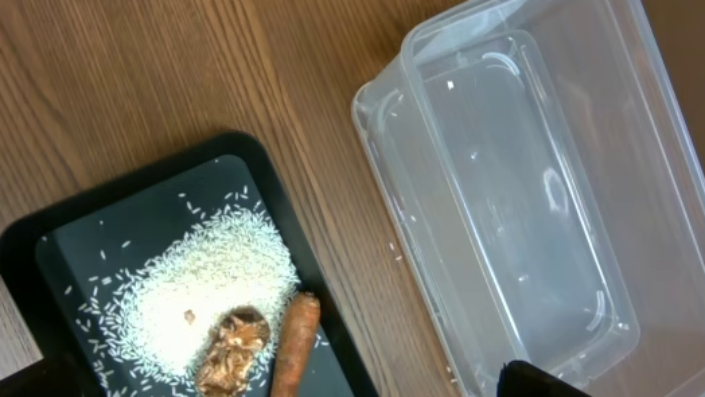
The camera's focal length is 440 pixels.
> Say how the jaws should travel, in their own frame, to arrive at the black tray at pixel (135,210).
left 11.5 centimetres / down 6.1 centimetres / forward 22.3 centimetres
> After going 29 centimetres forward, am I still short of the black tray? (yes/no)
no
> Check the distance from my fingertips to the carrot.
23.3 centimetres
